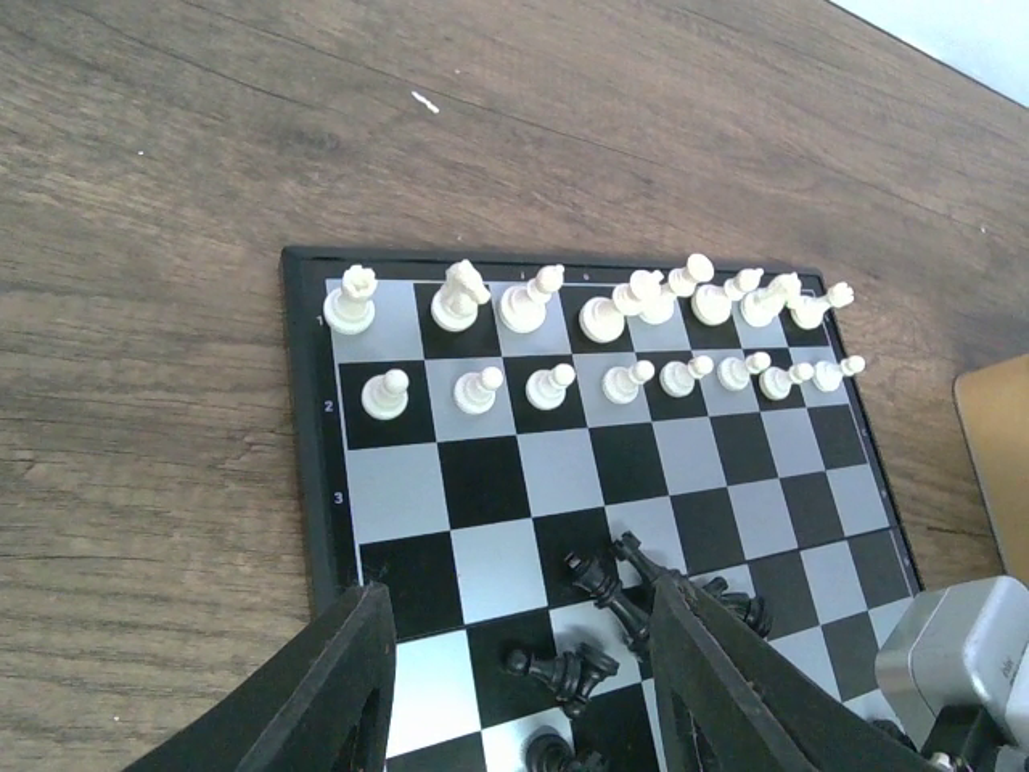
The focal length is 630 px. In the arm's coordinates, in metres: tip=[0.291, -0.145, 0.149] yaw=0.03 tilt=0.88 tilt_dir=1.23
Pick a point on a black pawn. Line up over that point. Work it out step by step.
Black pawn: at (549, 747)
Going straight down, the gripper lands at: (362, 630)
Offset right in the image: about 0.059 m
Offset up in the image: about -0.036 m
Image right, in the arm's axes = (cos(yaw), sin(yaw)) = (cos(0.03), sin(0.03)) = (1.000, 0.030)
Image up, in the arm's axes = (-sin(yaw), cos(yaw)) = (-0.030, 1.000)
Move = offset right * image right + offset up * image up = 0.059 * (1.000, 0.030) + (-0.036) * (-0.030, 1.000) = (0.060, -0.034) m
Target = tip + move = (0.291, -0.145) + (0.060, -0.034) = (0.351, -0.179) m
Length of the move = sqrt(0.060^2 + (-0.034)^2) = 0.069 m
Lined up before moving (within 0.02 m)? 0.069 >= 0.02, so no
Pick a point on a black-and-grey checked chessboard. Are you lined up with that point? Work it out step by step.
Black-and-grey checked chessboard: at (452, 507)
Going straight down, the gripper lands at: (362, 630)
Offset right in the image: about 0.025 m
Offset up in the image: about 0.040 m
Image right, in the arm's axes = (cos(yaw), sin(yaw)) = (cos(0.03), sin(0.03)) = (1.000, 0.030)
Image up, in the arm's axes = (-sin(yaw), cos(yaw)) = (-0.030, 1.000)
Move = offset right * image right + offset up * image up = 0.025 * (1.000, 0.030) + 0.040 * (-0.030, 1.000) = (0.024, 0.041) m
Target = tip + move = (0.291, -0.145) + (0.024, 0.041) = (0.315, -0.104) m
Length of the move = sqrt(0.024^2 + 0.041^2) = 0.048 m
Lined up (within 0.02 m)? 0.048 >= 0.02, so no
